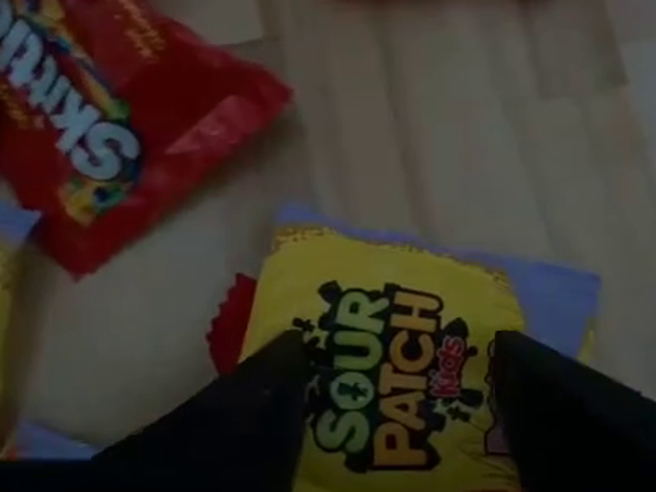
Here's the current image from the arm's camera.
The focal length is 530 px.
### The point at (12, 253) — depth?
123 mm, roughly.

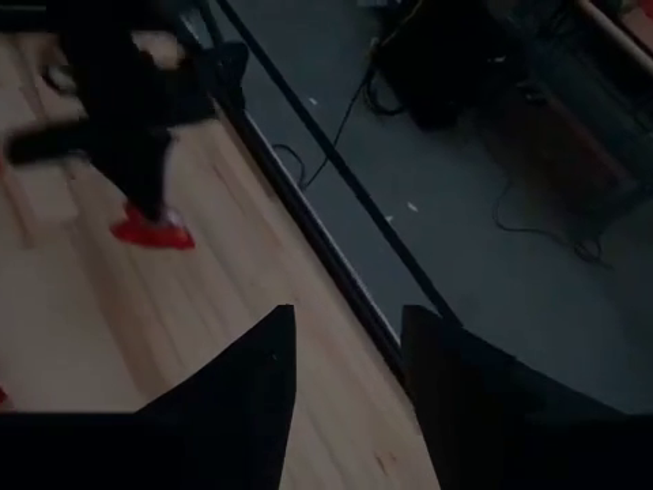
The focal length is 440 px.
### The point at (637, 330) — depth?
2408 mm, roughly.

